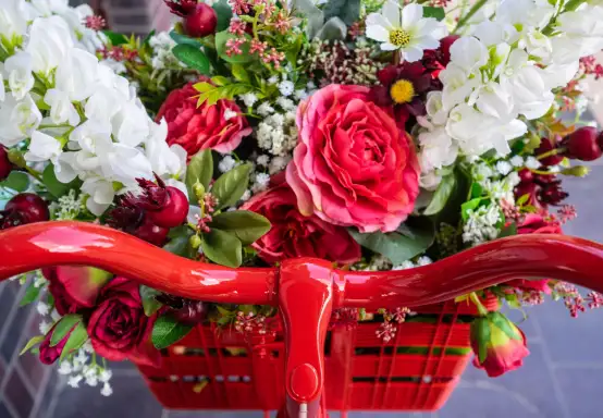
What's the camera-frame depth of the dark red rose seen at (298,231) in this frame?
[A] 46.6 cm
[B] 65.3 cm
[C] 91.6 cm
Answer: B
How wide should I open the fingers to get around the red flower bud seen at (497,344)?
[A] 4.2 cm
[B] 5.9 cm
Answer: A
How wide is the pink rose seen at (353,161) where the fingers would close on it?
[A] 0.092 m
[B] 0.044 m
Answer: A
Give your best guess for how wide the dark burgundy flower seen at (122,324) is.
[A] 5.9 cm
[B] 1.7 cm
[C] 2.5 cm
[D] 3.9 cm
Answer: A
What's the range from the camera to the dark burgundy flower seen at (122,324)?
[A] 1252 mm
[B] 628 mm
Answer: B
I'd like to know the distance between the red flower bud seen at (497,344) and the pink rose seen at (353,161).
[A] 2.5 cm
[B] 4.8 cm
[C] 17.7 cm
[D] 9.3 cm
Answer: C
